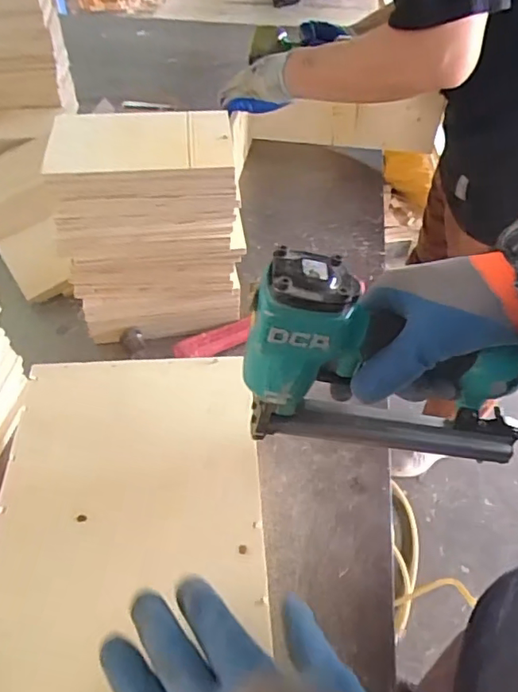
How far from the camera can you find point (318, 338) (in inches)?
13.21

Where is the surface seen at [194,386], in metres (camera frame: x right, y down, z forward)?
(-0.059, 0.037, 0.489)

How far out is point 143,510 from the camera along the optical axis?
42.0cm

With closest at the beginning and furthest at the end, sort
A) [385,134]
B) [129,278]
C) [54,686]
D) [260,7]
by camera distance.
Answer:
[54,686], [129,278], [385,134], [260,7]

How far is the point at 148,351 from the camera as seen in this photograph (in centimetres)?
65.5

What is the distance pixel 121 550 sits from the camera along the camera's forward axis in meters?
0.40

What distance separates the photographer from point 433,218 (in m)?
1.18

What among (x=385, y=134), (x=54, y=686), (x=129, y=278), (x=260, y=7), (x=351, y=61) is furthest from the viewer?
(x=260, y=7)

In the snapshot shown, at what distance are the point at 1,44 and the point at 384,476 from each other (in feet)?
3.20

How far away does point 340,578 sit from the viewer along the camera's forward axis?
513 mm

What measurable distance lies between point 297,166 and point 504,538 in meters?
1.05

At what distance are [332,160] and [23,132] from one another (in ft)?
1.96

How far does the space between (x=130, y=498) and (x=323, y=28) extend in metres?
0.96

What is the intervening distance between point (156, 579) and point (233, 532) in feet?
0.21

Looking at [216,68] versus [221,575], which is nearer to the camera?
[221,575]

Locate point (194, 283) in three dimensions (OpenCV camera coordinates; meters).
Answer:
(-0.076, -0.073, 0.632)

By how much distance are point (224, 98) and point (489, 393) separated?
698mm

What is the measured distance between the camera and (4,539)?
399 mm

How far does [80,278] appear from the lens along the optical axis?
24.44 inches

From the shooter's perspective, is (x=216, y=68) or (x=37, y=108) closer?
(x=37, y=108)

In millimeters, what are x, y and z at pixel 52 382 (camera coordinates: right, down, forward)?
(-189, 33, 494)

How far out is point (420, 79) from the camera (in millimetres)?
704

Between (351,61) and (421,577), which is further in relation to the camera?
(421,577)
